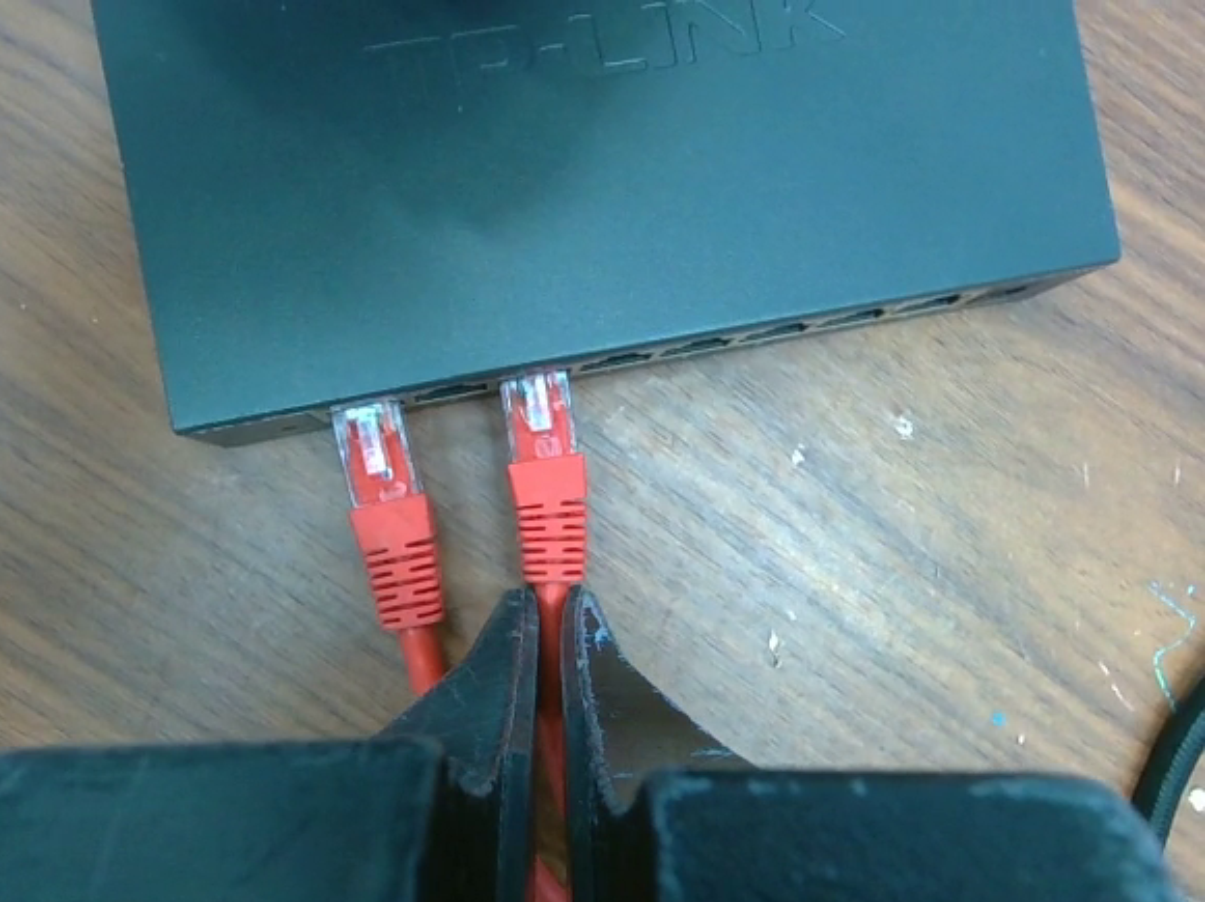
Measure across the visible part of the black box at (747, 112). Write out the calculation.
Real size ≈ 15.6 cm
Endpoints: (136, 227), (1080, 50)
Size in the image = √((1080 - 136)² + (227 - 50)²) = 960 px
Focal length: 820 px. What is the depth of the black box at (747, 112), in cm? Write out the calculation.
Distance = focal length · real size / size in the image = 820 · 15.6 / 960 = 13.3 cm
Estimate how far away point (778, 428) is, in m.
0.157
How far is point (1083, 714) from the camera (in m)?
0.160
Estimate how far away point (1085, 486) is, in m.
0.161
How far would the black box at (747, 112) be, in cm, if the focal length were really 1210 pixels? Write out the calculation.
Distance = focal length · real size / size in the image = 1210 · 15.6 / 960 = 19.7 cm
